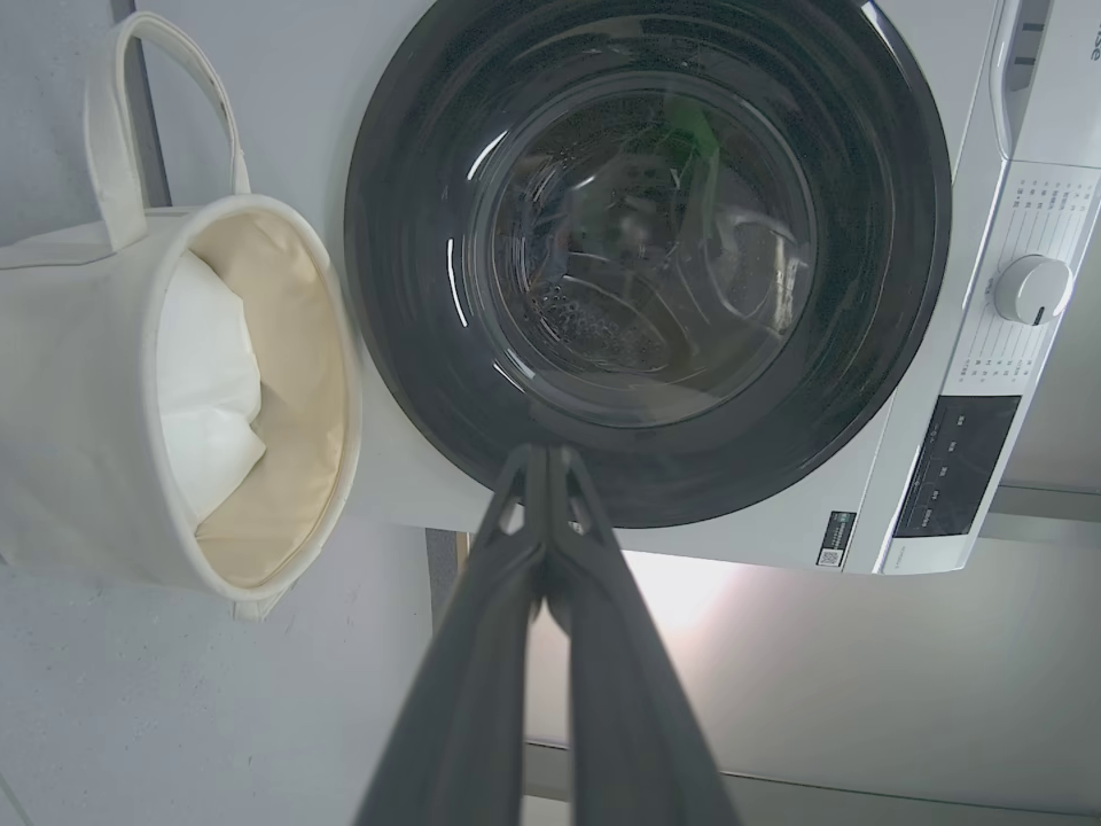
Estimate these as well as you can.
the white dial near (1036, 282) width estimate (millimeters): 55
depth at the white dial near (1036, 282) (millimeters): 437
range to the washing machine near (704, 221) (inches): 19
